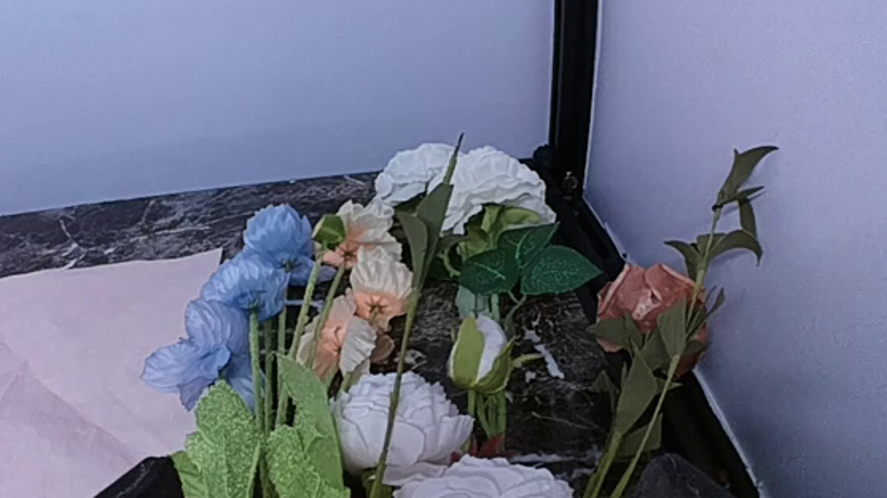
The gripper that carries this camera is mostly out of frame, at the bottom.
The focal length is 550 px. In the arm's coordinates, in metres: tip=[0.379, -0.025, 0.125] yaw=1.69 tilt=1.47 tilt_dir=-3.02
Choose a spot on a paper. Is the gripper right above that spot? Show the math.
Paper: pixel (35, 409)
Going straight down, the gripper lands: below the picture
Gap right in the picture ~ -0.218 m
Gap up in the picture ~ 0.102 m
Picture right, in the arm's axes = (cos(yaw), sin(yaw)) = (cos(1.69), sin(1.69)) = (-0.119, 0.993)
Picture up, in the arm's axes = (-sin(yaw), cos(yaw)) = (-0.993, -0.119)
Move = gap right * picture right + gap up * picture up = -0.218 * (-0.119, 0.993) + 0.102 * (-0.993, -0.119) = (-0.075, -0.229) m
Target = tip + move = (0.379, -0.025) + (-0.075, -0.229) = (0.304, -0.254) m
Distance to move = sqrt((-0.075)**2 + (-0.229)**2) = 0.241 m
Lined up (within 0.02 m)? 0.241 >= 0.02, so no
